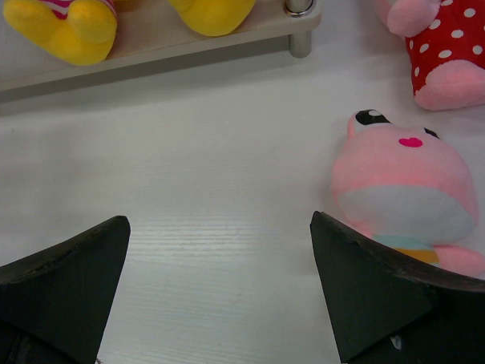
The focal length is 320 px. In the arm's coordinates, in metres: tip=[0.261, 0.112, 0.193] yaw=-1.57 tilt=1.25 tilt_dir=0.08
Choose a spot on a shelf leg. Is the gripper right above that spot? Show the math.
Shelf leg: pixel (296, 10)
Going straight down, the gripper lands at: (270, 263)
Gap right in the picture ≈ 0.050 m
Gap up in the picture ≈ 0.221 m
Picture right, in the arm's axes = (cos(yaw), sin(yaw)) = (cos(-1.57), sin(-1.57)) = (0.001, -1.000)
Picture up, in the arm's axes = (-sin(yaw), cos(yaw)) = (1.000, 0.001)
Move = gap right * picture right + gap up * picture up = 0.050 * (0.001, -1.000) + 0.221 * (1.000, 0.001) = (0.221, -0.050) m
New position = tip + move = (0.261, 0.112) + (0.221, -0.050) = (0.482, 0.062) m
Distance to move = sqrt(0.221^2 + (-0.050)^2) = 0.227 m
Lined up (within 0.02 m)? 0.227 >= 0.02, so no
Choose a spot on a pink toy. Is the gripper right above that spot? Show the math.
Pink toy: pixel (401, 179)
Going straight down, the gripper lands at: (270, 263)
Gap right in the picture ≈ 0.103 m
Gap up in the picture ≈ 0.040 m
Picture right, in the arm's axes = (cos(yaw), sin(yaw)) = (cos(-1.57), sin(-1.57)) = (0.001, -1.000)
Picture up, in the arm's axes = (-sin(yaw), cos(yaw)) = (1.000, 0.001)
Move = gap right * picture right + gap up * picture up = 0.103 * (0.001, -1.000) + 0.040 * (1.000, 0.001) = (0.040, -0.103) m
New position = tip + move = (0.261, 0.112) + (0.040, -0.103) = (0.301, 0.009) m
Distance to move = sqrt(0.040^2 + (-0.103)^2) = 0.110 m
Lined up (within 0.02 m)? 0.110 >= 0.02, so no
